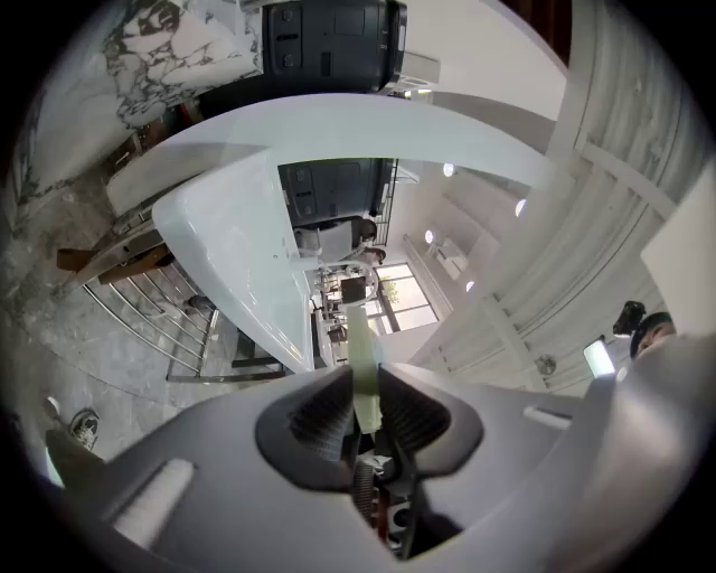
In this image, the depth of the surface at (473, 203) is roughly 4.57 metres.
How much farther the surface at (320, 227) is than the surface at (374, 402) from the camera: 1.26 metres.
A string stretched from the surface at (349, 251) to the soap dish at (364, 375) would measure 1.75 metres.
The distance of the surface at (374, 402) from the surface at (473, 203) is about 6.45 metres.
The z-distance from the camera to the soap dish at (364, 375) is 0.11 metres.
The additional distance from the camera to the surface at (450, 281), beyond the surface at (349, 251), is 4.07 metres.
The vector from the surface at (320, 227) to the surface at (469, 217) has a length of 5.59 metres.
